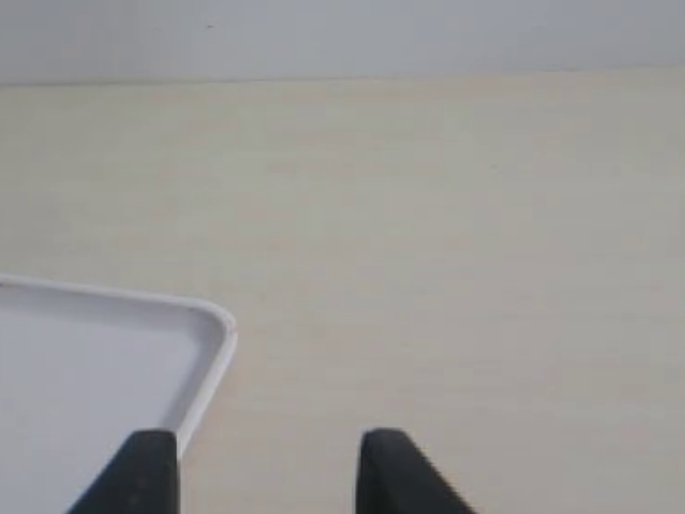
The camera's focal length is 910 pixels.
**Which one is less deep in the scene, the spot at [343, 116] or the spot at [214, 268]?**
The spot at [214, 268].

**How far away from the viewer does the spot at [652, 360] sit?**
41.4 cm.

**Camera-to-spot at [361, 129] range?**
60.8 cm.

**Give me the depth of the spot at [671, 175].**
54.5 cm.

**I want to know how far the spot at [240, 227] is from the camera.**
51.3 cm.

